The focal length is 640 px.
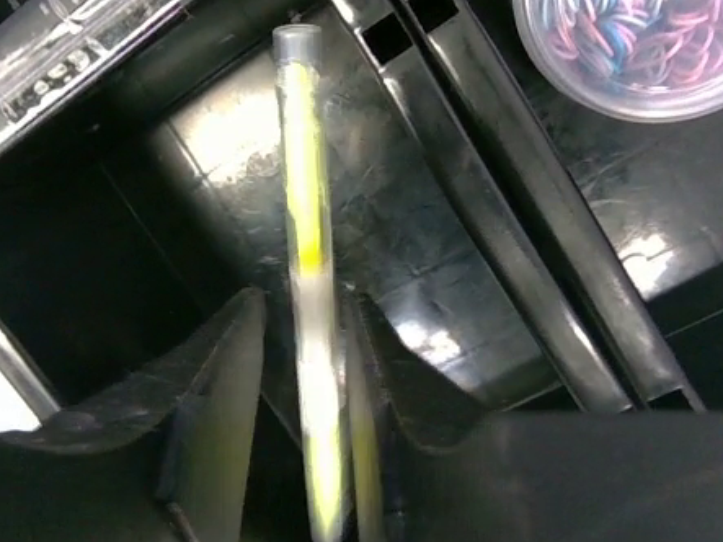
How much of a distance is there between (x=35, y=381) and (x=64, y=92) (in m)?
0.068

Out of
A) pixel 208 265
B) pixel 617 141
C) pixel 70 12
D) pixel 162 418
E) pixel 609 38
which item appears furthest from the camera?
pixel 208 265

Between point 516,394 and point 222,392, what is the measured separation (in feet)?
0.428

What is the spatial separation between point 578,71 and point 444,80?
0.145ft

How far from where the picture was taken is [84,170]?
0.639 feet

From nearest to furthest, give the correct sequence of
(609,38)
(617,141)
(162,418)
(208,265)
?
(162,418), (609,38), (617,141), (208,265)

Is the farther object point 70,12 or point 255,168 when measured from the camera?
point 255,168

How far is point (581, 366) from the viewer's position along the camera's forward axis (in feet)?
0.422

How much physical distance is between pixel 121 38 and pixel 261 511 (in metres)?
0.141

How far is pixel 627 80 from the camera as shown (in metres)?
0.142

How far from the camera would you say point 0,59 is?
121mm

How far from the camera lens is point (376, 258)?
209 mm

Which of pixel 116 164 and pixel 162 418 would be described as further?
pixel 116 164

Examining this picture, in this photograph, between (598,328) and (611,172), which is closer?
(598,328)

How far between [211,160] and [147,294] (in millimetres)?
47

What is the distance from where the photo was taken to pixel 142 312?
7.53 inches

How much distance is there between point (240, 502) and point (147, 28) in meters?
0.100

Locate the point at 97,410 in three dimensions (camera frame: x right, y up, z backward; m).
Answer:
(-0.034, -0.018, -0.081)

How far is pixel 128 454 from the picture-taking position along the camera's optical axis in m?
0.064

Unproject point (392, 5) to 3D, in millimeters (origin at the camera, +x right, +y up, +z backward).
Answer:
(5, 47, -110)

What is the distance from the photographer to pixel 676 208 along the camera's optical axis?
0.195m

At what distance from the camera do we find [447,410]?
0.083 meters

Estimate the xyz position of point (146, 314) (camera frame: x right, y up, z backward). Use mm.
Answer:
(-65, -13, -192)
